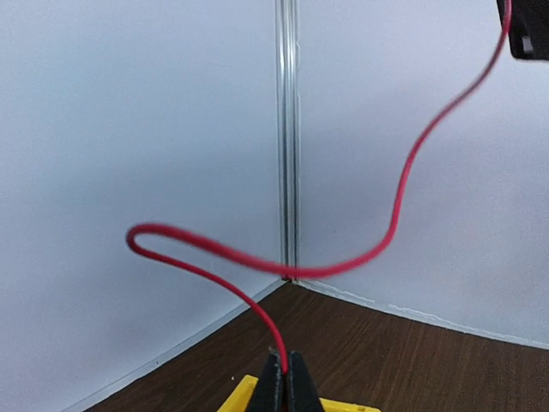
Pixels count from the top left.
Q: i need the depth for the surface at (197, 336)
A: 43.8 centimetres.
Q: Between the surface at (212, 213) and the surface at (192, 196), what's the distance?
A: 5.1 centimetres.
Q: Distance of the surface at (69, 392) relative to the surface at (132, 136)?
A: 36.4 centimetres.
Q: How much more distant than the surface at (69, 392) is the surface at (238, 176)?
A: 23.0 centimetres.
